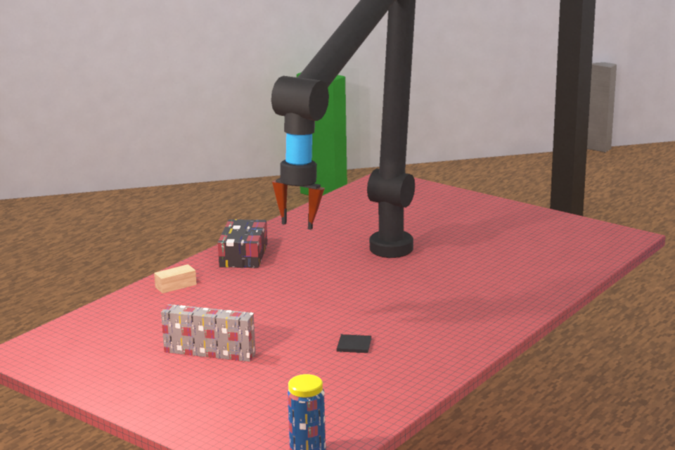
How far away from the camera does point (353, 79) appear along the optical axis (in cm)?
533.1

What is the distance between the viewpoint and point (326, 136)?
500.8 cm

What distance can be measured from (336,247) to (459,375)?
2.315ft

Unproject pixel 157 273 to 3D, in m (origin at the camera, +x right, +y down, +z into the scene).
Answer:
(-0.416, 0.113, 2.846)

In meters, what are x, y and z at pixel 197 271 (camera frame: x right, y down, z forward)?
(-0.333, 0.112, 2.944)

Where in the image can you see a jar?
(306, 413)

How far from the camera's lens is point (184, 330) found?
99.55 inches

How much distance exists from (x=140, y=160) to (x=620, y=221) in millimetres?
2017

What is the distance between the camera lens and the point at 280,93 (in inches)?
98.64

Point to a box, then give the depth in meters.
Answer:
(208, 332), 2.515 meters

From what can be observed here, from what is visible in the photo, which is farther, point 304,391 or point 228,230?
point 228,230

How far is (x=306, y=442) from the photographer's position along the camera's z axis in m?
2.147

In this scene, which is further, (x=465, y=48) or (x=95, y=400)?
(x=465, y=48)

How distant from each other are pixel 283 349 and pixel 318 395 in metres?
0.446

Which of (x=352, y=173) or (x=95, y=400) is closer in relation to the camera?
(x=95, y=400)

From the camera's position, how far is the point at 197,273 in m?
2.932

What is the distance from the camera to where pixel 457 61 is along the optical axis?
17.718 ft

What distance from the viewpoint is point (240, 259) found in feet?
9.682

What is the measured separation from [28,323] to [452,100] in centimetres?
223.5
